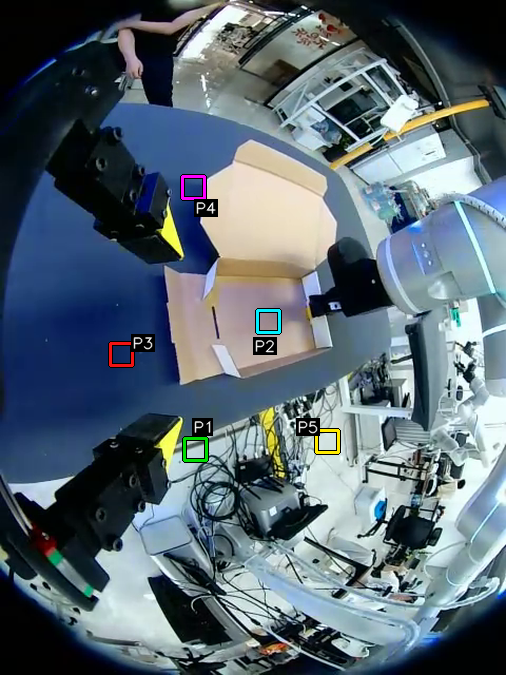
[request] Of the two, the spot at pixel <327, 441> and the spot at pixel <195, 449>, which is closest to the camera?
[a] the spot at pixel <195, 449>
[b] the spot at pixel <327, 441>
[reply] [a] the spot at pixel <195, 449>
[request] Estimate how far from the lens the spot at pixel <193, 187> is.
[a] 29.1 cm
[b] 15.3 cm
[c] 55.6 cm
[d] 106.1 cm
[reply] [a] 29.1 cm
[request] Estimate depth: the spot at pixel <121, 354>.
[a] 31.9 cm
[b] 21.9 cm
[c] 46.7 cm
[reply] [b] 21.9 cm
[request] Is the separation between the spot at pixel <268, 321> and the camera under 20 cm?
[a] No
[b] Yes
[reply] [a] No
